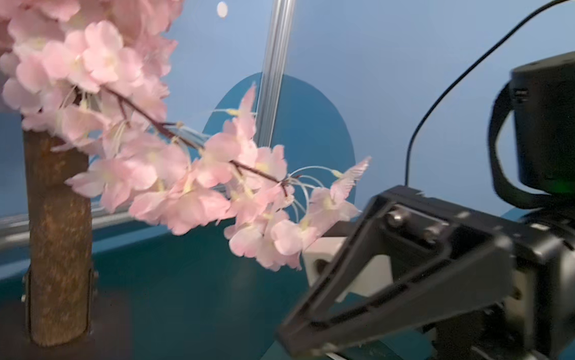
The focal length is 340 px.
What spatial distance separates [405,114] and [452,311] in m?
0.542

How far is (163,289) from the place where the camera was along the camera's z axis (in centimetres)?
46.4

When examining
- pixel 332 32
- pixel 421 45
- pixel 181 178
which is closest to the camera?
pixel 181 178

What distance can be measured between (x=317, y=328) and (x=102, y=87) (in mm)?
216

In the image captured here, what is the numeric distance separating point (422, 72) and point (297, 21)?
0.275 metres

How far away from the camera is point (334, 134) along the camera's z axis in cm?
68.5

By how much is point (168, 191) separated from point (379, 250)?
0.126 meters

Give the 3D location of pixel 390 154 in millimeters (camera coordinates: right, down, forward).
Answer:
(191, -42, 632)

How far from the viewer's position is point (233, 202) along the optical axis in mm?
231

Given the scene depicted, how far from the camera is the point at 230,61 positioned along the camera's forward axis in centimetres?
64.5

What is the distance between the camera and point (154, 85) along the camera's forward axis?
0.267 metres

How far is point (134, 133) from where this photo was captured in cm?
20.8

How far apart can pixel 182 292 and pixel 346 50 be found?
490 mm

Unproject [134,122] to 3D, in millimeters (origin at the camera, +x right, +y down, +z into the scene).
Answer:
(-104, -36, 232)

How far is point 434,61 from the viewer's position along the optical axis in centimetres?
57.0

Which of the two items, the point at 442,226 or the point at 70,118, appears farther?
the point at 70,118

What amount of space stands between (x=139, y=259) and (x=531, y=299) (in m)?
0.502

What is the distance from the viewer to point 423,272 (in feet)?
0.378

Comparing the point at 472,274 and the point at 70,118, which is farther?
the point at 70,118

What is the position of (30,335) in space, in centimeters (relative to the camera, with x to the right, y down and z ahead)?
(-26.4, 14.8, 35.2)

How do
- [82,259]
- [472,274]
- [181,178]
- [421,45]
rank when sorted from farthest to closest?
[421,45] → [82,259] → [181,178] → [472,274]

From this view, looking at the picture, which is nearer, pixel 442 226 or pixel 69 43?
pixel 442 226

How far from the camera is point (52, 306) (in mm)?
339
